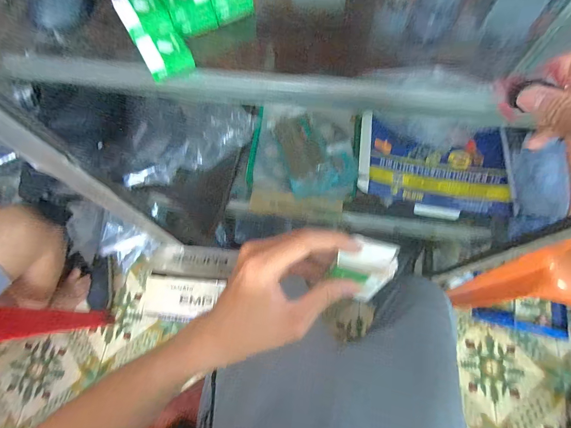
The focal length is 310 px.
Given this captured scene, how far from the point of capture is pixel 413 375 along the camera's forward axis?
20.45 inches

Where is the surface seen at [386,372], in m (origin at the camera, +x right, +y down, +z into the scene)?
(0.170, 0.264, 0.526)

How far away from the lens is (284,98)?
27.34 inches

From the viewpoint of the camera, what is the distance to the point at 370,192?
593 mm

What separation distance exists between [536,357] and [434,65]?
899mm

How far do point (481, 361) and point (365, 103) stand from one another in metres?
0.826

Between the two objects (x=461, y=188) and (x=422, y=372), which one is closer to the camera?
(x=422, y=372)

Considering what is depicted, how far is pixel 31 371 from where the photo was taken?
0.918 metres

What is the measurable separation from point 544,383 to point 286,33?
3.763ft

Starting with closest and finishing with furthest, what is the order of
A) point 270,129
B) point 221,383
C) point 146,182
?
point 221,383 → point 146,182 → point 270,129

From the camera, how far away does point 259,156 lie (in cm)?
68.7

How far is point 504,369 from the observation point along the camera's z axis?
0.916 meters

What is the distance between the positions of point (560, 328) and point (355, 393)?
839mm

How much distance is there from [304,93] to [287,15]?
153mm

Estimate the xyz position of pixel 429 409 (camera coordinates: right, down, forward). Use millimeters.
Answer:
(218, 297, 478)

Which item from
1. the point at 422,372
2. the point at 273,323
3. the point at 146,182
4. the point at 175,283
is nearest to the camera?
the point at 273,323

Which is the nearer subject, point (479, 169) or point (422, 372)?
point (422, 372)

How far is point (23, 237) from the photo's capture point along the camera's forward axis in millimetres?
627

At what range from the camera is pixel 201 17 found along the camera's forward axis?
32.9 cm

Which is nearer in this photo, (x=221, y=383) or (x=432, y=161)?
(x=221, y=383)

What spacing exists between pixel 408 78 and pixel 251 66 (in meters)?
0.317

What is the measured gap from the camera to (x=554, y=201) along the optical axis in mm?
586

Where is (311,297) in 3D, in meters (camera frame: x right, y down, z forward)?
(0.021, 0.070, 0.261)
